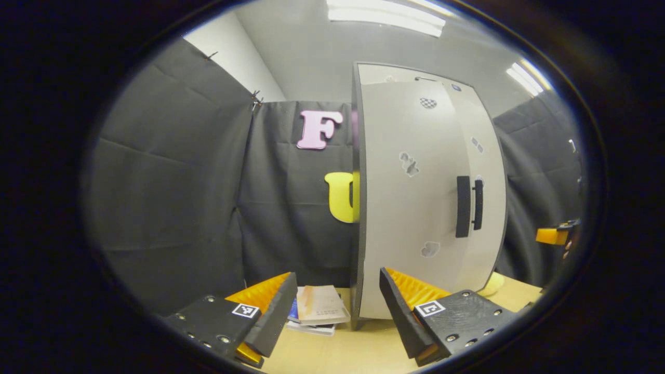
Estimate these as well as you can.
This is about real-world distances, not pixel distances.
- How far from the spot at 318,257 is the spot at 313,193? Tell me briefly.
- About 44.0 cm.
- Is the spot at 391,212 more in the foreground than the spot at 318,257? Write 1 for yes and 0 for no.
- 1
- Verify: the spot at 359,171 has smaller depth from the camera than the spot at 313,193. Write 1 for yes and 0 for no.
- 1
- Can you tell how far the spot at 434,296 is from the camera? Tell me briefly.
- Estimated at 7.3 cm.
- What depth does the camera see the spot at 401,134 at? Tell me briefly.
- 37.6 cm or so.
